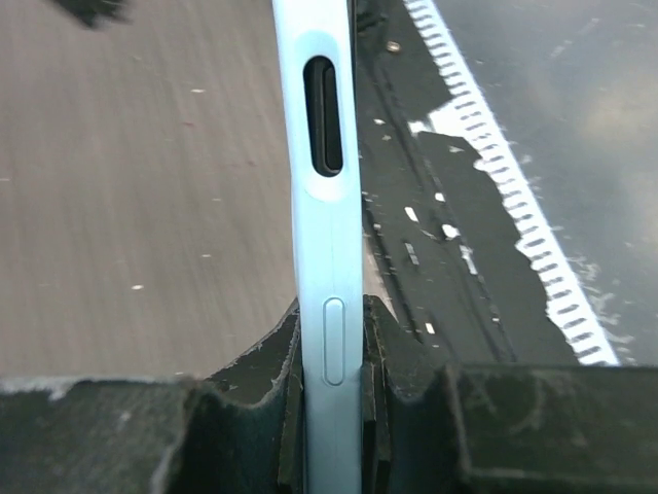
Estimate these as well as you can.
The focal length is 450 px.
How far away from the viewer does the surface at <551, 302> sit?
32.5 cm
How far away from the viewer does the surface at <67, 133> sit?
42.1 cm
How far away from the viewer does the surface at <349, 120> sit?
7.3 cm
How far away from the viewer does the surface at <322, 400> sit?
8.4 cm
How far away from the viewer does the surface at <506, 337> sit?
32.3 cm
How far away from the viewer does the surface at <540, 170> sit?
35.2 cm
